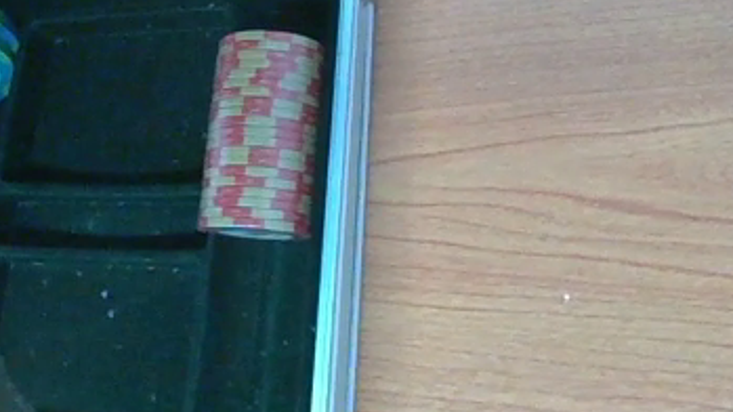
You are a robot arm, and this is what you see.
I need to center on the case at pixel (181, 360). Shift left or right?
Left
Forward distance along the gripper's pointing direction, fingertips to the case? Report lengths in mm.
153 mm
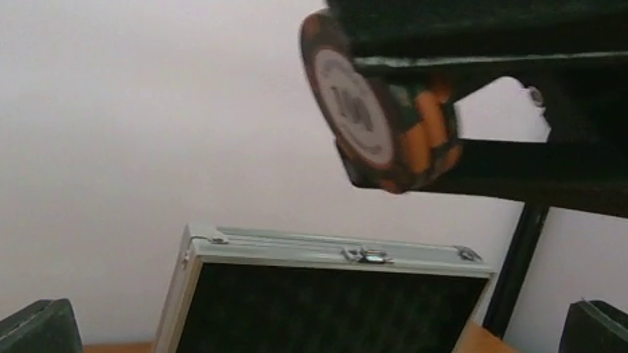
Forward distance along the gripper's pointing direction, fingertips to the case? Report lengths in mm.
171 mm
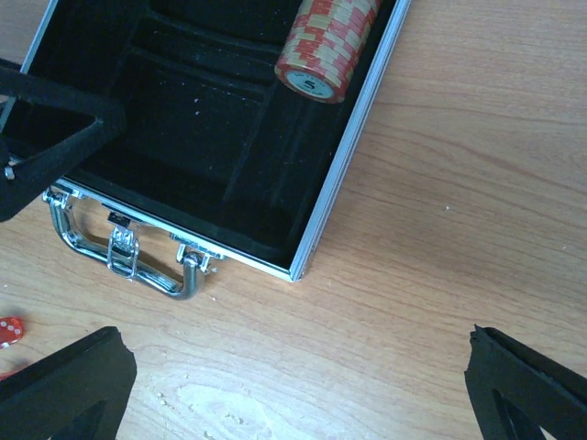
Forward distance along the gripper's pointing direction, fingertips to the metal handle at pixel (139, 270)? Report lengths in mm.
105 mm
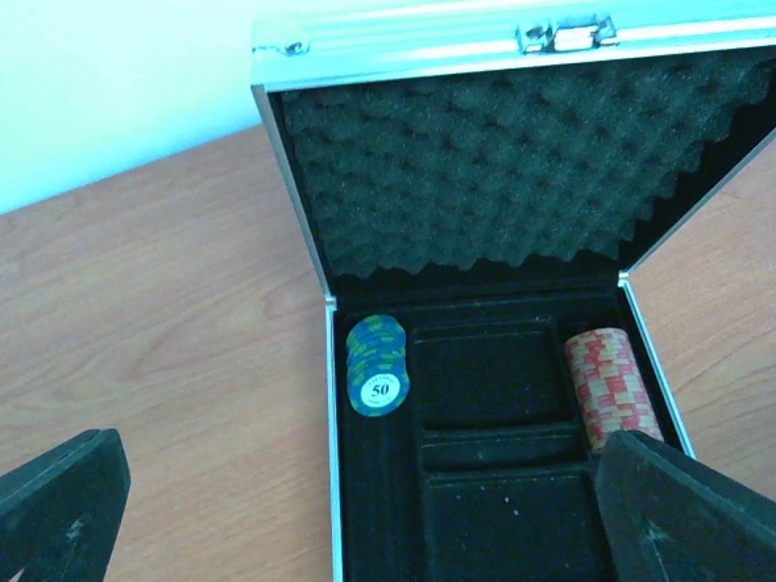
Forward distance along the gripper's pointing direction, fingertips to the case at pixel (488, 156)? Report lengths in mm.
163 mm
